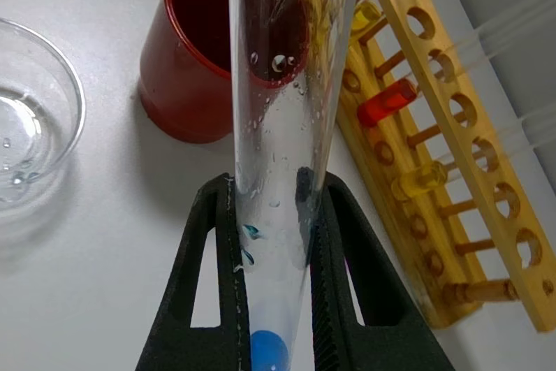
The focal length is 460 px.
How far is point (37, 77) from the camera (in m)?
0.26
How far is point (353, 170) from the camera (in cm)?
33.5
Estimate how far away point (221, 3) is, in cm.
24.9
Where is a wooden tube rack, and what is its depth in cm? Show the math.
Location: (452, 289)
Edge pixels: (366, 184), (491, 124)
Span in pixels = sqrt((491 - 366)**2 + (184 - 124)**2) = 139 px
Actual span ~ 8.8 cm
Distance from the camera = focal length * actual span / span in pixels = 460 * 8.8 / 139 = 29.1 cm
